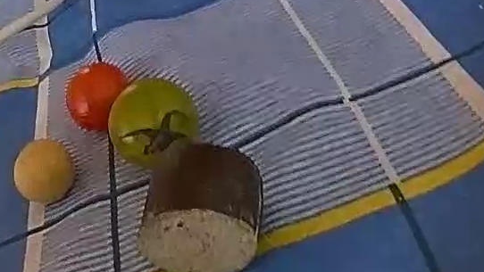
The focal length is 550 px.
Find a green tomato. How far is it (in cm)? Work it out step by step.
Location: (152, 119)
Endpoints: (112, 143), (189, 92)
Apparent span = √((189 - 112)² + (143 - 92)²) = 92 px
True span ≈ 3.3 cm
Distance = focal length · true span / apparent span = 550 · 3.3 / 92 = 19.7 cm
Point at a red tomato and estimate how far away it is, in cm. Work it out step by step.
Location: (95, 94)
Endpoints: (78, 126), (106, 62)
Apparent span = √((106 - 78)² + (126 - 62)²) = 70 px
True span ≈ 3.0 cm
Distance = focal length · true span / apparent span = 550 · 3.0 / 70 = 23.6 cm
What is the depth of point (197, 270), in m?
0.164
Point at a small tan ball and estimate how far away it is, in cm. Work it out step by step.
Location: (42, 170)
Endpoints: (29, 201), (59, 141)
Apparent span = √((59 - 29)² + (201 - 141)²) = 67 px
True span ≈ 2.7 cm
Distance = focal length · true span / apparent span = 550 · 2.7 / 67 = 22.2 cm
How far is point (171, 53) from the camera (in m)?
0.248
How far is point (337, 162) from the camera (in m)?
0.177
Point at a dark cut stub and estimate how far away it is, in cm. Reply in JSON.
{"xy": [203, 219], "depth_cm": 14.8}
